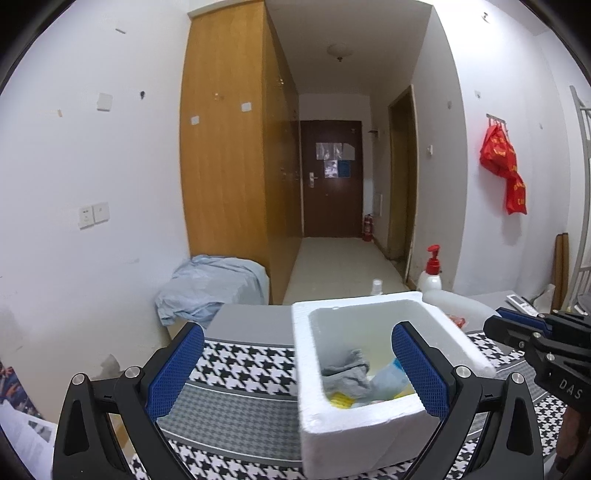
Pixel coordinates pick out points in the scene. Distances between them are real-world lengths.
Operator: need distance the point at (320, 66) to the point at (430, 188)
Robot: The point at (430, 188) lies at a distance from the point at (320, 66) of about 209.7 cm.
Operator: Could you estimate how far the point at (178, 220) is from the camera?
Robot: From the lens, the point at (178, 220) is about 134.9 cm away.
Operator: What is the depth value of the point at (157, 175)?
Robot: The point at (157, 175) has a depth from the camera of 108.2 cm.
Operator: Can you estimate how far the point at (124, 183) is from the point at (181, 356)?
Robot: Taking depth into account, the point at (181, 356) and the point at (124, 183) are 116.9 cm apart.
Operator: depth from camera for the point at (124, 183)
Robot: Relative to the camera, the point at (124, 183) sits at a depth of 83.5 cm.
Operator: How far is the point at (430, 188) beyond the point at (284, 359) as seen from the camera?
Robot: The depth gap between the point at (284, 359) and the farther point at (430, 188) is 119.5 cm.
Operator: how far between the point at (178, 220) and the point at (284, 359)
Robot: The distance of the point at (178, 220) from the point at (284, 359) is about 129.9 cm.
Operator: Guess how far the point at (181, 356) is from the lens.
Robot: In camera coordinates, the point at (181, 356) has a depth of 8.3 cm.
